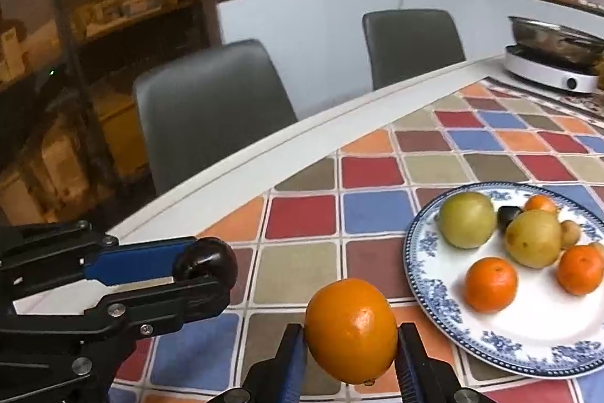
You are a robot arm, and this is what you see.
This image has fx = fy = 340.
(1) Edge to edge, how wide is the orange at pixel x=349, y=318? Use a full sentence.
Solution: To fit around the orange at pixel x=349, y=318, the fingers should spread 30 mm.
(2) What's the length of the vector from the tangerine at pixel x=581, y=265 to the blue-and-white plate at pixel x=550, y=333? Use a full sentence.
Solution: In the real scene, the tangerine at pixel x=581, y=265 and the blue-and-white plate at pixel x=550, y=333 are separated by 59 mm, point to point.
